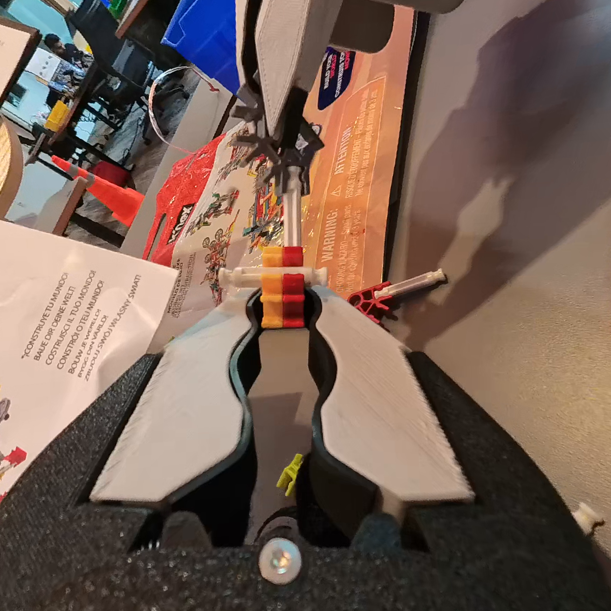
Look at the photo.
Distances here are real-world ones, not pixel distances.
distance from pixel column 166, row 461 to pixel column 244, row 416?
0.7 inches
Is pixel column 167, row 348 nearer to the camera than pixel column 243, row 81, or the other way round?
pixel column 167, row 348
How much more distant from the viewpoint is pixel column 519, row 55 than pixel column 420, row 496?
5.6 inches
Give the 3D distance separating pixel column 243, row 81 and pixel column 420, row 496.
4.7 inches
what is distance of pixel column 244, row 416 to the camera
3.0 inches
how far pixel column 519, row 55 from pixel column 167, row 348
9.1 inches
